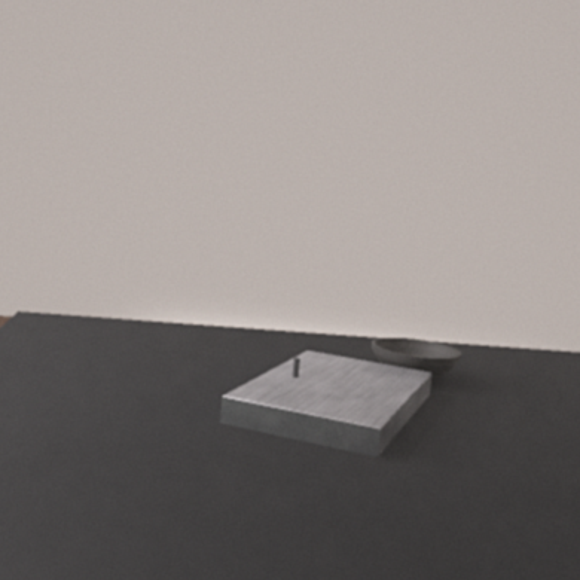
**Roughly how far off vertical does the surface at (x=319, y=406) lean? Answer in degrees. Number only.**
90

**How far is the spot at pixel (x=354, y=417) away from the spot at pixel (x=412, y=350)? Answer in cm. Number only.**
25

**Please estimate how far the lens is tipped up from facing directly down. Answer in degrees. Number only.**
81

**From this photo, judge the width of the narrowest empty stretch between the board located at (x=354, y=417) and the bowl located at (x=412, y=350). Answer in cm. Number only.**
1

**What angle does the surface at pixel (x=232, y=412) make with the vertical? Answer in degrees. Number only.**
0

